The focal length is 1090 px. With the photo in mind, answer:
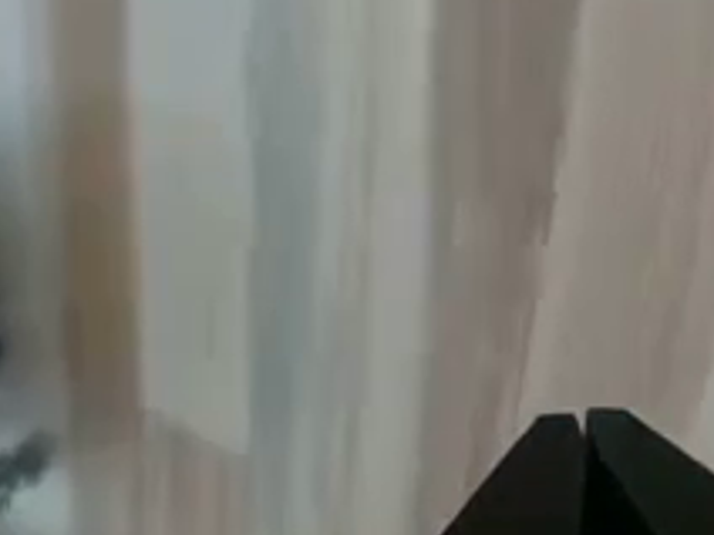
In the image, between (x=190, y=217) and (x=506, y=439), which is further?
(x=190, y=217)

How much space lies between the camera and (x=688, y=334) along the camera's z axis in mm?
240

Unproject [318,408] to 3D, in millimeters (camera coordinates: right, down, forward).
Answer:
(-10, 41, 318)

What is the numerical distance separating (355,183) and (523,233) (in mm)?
49

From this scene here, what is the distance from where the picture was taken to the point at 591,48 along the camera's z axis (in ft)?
0.758

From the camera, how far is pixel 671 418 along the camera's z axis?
0.822 ft

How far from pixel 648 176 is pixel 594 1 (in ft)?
0.129

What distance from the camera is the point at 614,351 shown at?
0.253 m

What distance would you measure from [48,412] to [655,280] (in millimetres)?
237

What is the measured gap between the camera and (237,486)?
0.350 meters

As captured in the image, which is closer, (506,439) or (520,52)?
(520,52)

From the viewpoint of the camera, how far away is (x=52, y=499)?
0.415 m

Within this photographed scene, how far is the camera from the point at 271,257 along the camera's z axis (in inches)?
12.10

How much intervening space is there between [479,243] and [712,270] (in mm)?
58

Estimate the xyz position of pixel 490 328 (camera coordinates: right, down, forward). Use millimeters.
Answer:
(34, 15, 272)

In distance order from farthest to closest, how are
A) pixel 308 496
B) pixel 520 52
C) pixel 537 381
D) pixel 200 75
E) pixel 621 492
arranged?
1. pixel 308 496
2. pixel 200 75
3. pixel 537 381
4. pixel 520 52
5. pixel 621 492

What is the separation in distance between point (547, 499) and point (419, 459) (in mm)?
223

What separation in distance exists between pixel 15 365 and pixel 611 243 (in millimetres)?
236

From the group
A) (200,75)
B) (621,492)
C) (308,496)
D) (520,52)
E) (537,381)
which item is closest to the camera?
(621,492)

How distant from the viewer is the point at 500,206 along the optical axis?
25.8 centimetres

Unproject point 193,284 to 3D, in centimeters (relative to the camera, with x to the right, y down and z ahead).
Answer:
(-4.7, 0.5, 32.9)

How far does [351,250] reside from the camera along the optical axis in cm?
29.0
